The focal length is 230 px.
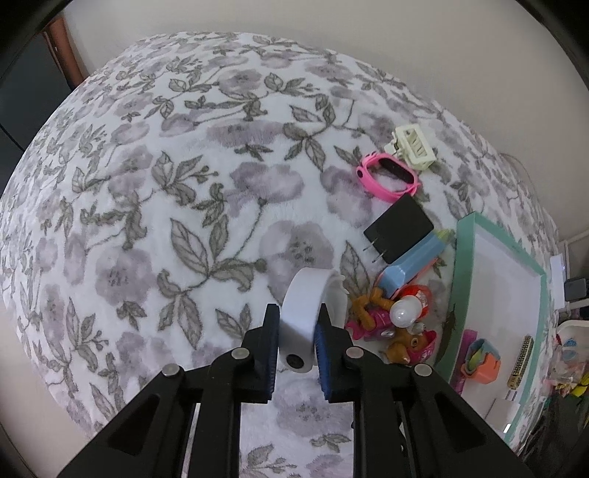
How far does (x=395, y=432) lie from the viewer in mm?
40

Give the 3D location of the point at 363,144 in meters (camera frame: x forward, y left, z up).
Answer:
(0.223, -0.078, 0.121)

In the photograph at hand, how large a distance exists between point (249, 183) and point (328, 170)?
7.8 centimetres

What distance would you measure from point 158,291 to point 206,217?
76 millimetres

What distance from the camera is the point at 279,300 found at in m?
0.174

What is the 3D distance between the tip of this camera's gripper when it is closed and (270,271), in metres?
0.056

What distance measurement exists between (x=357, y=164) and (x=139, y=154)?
0.242 m

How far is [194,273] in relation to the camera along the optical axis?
0.564 feet

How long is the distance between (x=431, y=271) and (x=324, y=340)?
0.165 metres

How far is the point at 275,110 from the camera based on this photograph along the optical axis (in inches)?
8.91

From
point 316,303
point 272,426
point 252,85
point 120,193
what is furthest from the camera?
point 252,85

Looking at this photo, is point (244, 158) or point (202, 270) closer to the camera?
point (202, 270)

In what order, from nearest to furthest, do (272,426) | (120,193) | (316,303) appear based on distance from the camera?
(316,303) → (272,426) → (120,193)

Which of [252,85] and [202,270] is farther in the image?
[252,85]

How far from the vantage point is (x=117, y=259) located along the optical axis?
6.52 inches

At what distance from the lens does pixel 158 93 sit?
8.90 inches

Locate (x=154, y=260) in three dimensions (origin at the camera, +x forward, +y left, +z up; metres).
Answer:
(0.170, 0.121, -0.007)

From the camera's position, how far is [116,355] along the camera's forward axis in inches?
5.64

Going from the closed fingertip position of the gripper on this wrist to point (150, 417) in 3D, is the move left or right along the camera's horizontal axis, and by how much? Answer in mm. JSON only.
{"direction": "left", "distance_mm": 45}

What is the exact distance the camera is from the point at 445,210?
8.46 inches

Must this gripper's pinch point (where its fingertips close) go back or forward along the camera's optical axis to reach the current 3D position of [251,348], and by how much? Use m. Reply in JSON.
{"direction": "back", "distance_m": 0.048}

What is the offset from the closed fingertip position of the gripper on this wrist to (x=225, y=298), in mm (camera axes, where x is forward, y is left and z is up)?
(40, 53, -1)

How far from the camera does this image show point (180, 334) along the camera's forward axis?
15.8 centimetres

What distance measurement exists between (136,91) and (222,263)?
0.338m

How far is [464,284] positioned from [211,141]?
0.957 feet

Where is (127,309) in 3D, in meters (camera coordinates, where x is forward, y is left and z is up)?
(0.156, 0.147, -0.050)

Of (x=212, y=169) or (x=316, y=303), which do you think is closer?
(x=316, y=303)
